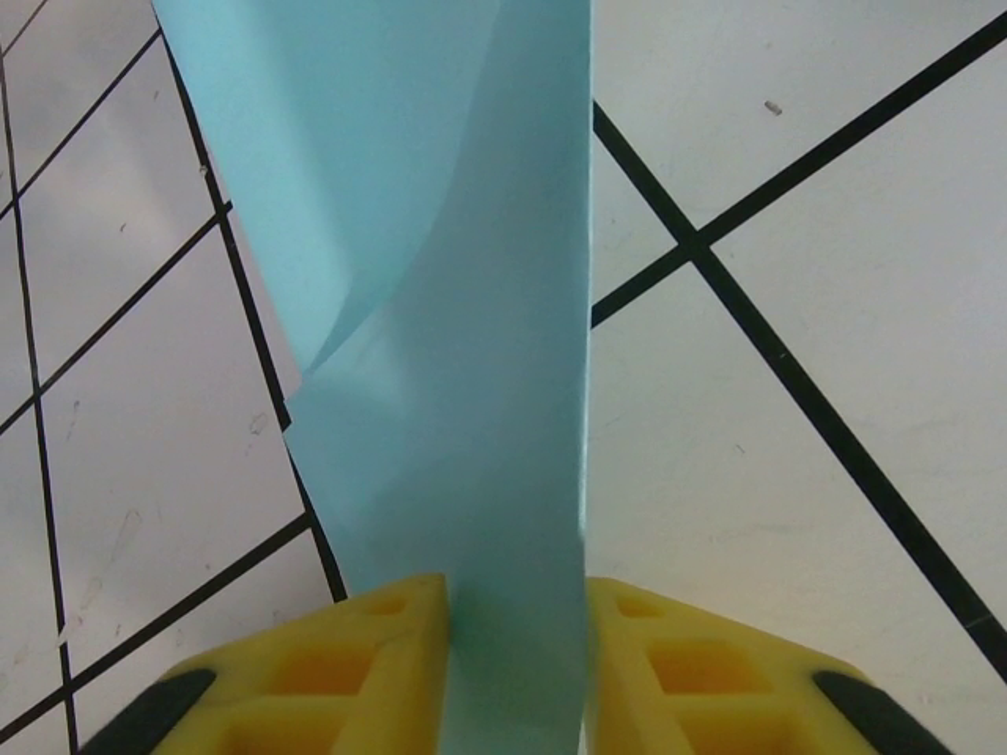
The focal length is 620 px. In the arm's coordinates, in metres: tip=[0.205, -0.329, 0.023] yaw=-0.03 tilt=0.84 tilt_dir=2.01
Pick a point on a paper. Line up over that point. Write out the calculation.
Paper: pixel (400, 142)
Spot straight below the gripper: (546, 600)
Offset right in the image ≈ -0.034 m
Offset up in the image ≈ 0.100 m
Image right, in the arm's axes = (cos(yaw), sin(yaw)) = (cos(-0.03), sin(-0.03)) = (1.000, -0.030)
Image up, in the arm's axes = (-sin(yaw), cos(yaw)) = (0.030, 1.000)
Move = offset right * image right + offset up * image up = -0.034 * (1.000, -0.030) + 0.100 * (0.030, 1.000) = (-0.031, 0.101) m
New position = tip + move = (0.205, -0.329) + (-0.031, 0.101) = (0.174, -0.228) m
Length of the move = sqrt((-0.031)^2 + 0.101^2) = 0.106 m
Already lined up (within 0.02 m)? 0.106 >= 0.02, so no
